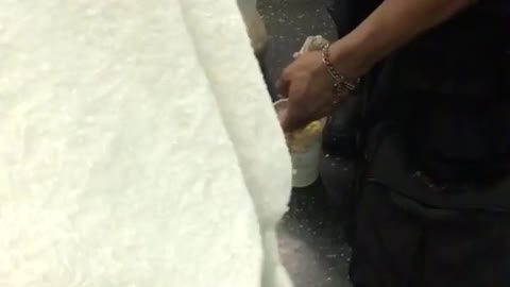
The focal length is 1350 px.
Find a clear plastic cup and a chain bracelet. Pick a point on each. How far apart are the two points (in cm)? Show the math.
Clear plastic cup: pixel (303, 151), depth ≈ 206.9 cm
Chain bracelet: pixel (337, 76), depth ≈ 180.7 cm
Offset in the image plane ≈ 10.9 cm
Depth offset = 206.9 − 180.7 = 26.2 cm
Total distance = √(offset in the image plane² + depth offset²) = √(10.9² + 26.2²) = 28.4 cm
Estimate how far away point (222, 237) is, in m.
1.192
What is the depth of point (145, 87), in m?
1.194
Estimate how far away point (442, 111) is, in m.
1.751
